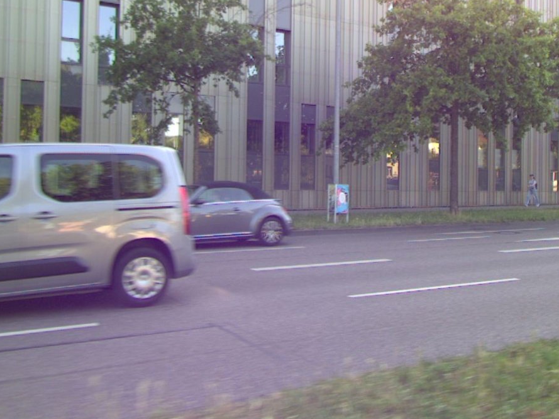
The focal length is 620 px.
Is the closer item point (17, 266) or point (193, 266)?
point (17, 266)

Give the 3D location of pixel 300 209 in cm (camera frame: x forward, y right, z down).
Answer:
(1501, 51, -1)

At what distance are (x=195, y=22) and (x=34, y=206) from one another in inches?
444

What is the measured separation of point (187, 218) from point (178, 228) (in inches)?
6.2

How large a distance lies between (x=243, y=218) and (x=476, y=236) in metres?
5.87

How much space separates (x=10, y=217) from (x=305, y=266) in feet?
16.2

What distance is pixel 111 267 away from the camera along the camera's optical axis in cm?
687

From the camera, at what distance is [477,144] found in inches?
1289

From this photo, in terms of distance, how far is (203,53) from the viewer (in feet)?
54.6

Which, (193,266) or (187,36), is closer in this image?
(193,266)

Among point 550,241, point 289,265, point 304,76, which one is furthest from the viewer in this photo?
point 304,76

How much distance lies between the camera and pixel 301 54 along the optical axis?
2700 cm

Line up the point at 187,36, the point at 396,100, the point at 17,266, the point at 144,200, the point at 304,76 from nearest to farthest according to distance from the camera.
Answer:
the point at 17,266 → the point at 144,200 → the point at 187,36 → the point at 396,100 → the point at 304,76

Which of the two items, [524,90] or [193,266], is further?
[524,90]

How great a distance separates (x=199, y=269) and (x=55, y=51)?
56.7ft

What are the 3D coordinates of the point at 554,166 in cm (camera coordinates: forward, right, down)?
(3554, 1609, -243)

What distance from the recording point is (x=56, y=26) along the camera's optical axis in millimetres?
22042

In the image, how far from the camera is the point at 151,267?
7.06 m

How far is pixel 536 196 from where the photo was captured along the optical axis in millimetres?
33515

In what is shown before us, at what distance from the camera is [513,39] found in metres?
19.6

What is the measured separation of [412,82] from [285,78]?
7996mm

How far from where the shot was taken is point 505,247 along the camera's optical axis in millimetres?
12689

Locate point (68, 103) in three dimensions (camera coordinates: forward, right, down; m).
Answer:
(22.57, -7.68, -3.71)
